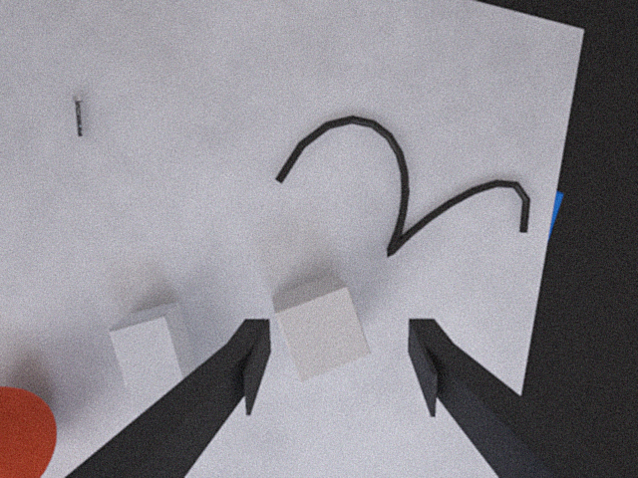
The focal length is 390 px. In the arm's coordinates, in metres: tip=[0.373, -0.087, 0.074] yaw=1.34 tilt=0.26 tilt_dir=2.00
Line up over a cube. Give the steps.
Cube: pixel (320, 327)
Spot straight below the gripper: (303, 284)
Gap right in the image ~ 0.003 m
Gap up in the image ~ -0.018 m
Image right, in the arm's axes = (cos(yaw), sin(yaw)) = (cos(1.34), sin(1.34)) = (0.229, 0.973)
Image up, in the arm's axes = (-sin(yaw), cos(yaw)) = (-0.973, 0.229)
Move = gap right * image right + gap up * image up = 0.003 * (0.229, 0.973) + (-0.018) * (-0.973, 0.229) = (0.018, -0.001) m
Target = tip + move = (0.373, -0.087) + (0.018, -0.001) = (0.391, -0.088) m
Distance to move = sqrt(0.018**2 + (-0.001)**2) = 0.018 m
Lined up before the move (within 0.02 m)? 0.018 < 0.02, so yes
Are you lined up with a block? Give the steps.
Block: pixel (153, 353)
Spot straight below the gripper: (303, 284)
Gap right in the image ~ -0.094 m
Gap up in the image ~ -0.029 m
Image right, in the arm's axes = (cos(yaw), sin(yaw)) = (cos(1.34), sin(1.34)) = (0.229, 0.973)
Image up, in the arm's axes = (-sin(yaw), cos(yaw)) = (-0.973, 0.229)
Move = gap right * image right + gap up * image up = -0.094 * (0.229, 0.973) + (-0.029) * (-0.973, 0.229) = (0.007, -0.098) m
Target = tip + move = (0.373, -0.087) + (0.007, -0.098) = (0.380, -0.185) m
Distance to move = sqrt(0.007**2 + (-0.098)**2) = 0.098 m
Lined up (within 0.02 m)? 0.098 >= 0.02, so no
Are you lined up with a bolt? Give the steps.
Bolt: pixel (78, 114)
Spot straight below the gripper: (303, 284)
Gap right in the image ~ -0.139 m
Gap up in the image ~ 0.114 m
Image right, in the arm's axes = (cos(yaw), sin(yaw)) = (cos(1.34), sin(1.34)) = (0.229, 0.973)
Image up, in the arm's axes = (-sin(yaw), cos(yaw)) = (-0.973, 0.229)
Move = gap right * image right + gap up * image up = -0.139 * (0.229, 0.973) + 0.114 * (-0.973, 0.229) = (-0.143, -0.109) m
Target = tip + move = (0.373, -0.087) + (-0.143, -0.109) = (0.230, -0.196) m
Distance to move = sqrt((-0.143)**2 + (-0.109)**2) = 0.180 m
Lined up (within 0.02 m)? 0.180 >= 0.02, so no
